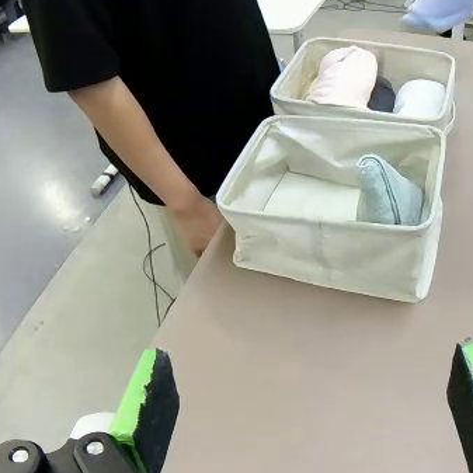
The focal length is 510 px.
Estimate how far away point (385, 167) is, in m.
0.582
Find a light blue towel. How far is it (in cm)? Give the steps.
Location: (390, 201)
Edges: (389, 223), (391, 164)
Size in the image = sqrt((391 - 389)^2 + (223 - 164)^2) = 59 px
Actual size: about 7.0 cm
Distance = focal length * actual size / size in the image = 510 * 7.0 / 59 = 60.5 cm
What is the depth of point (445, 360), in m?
0.602
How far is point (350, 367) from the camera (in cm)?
60.6
